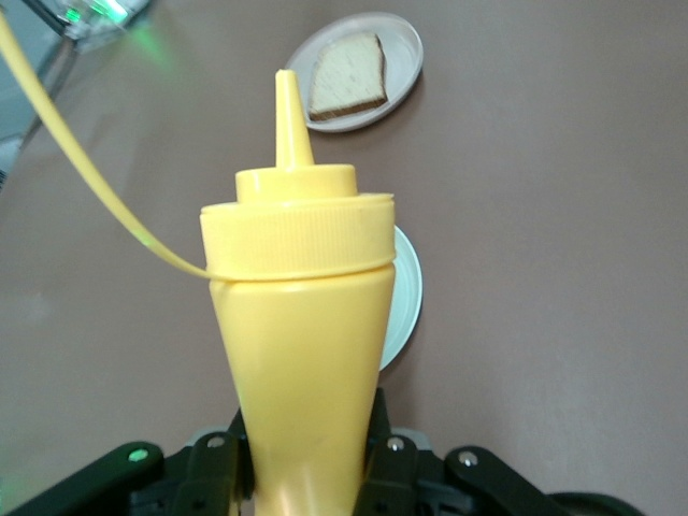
Between the point at <649, 412> and the point at <337, 231>, the one that lies farther from the camera is the point at <649, 412>.
The estimated depth of the point at <354, 223> from the camera is 3.6 in.
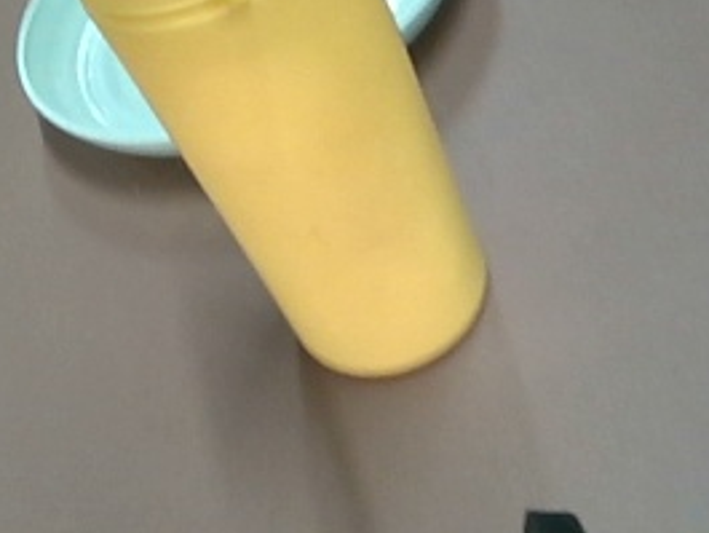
Between the point at <472, 20> and the point at <469, 309>, the one that lies farther from the camera is the point at <472, 20>.
The estimated depth of the point at <579, 151> from the camera is 13.2 in.
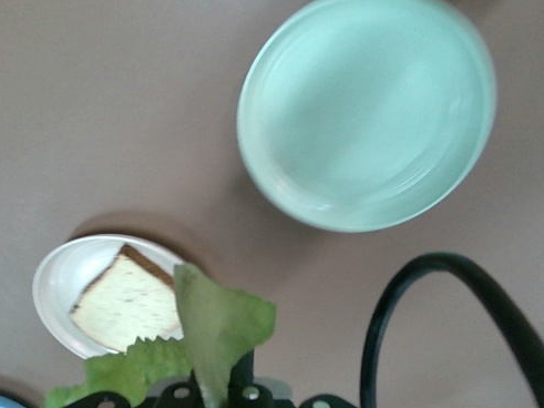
Between the point at <537, 320> and the point at <4, 41>, the one that lies farther from the camera is the point at <537, 320>.
The estimated depth of the point at <185, 194> from the camera is 16.2 in.
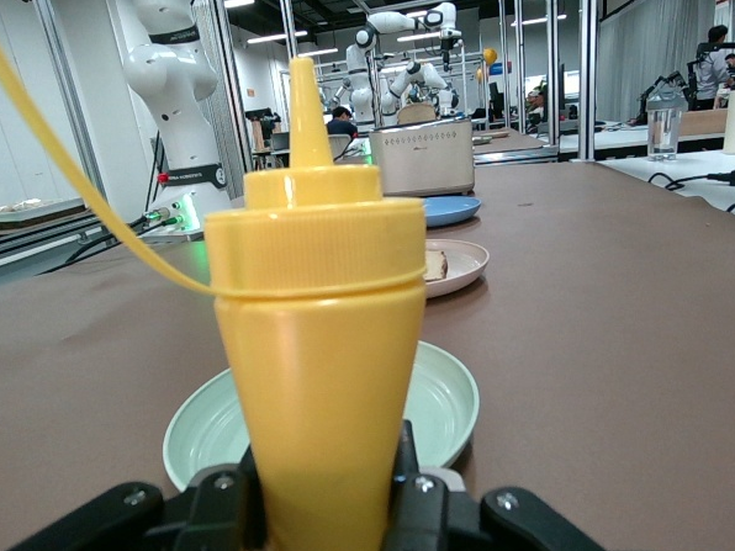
Between the point at <391, 330> and the point at <78, 346>, the one that lies farther from the camera is the point at <78, 346>.
The estimated depth of the point at <699, 216> from the camera is 28.4 in.
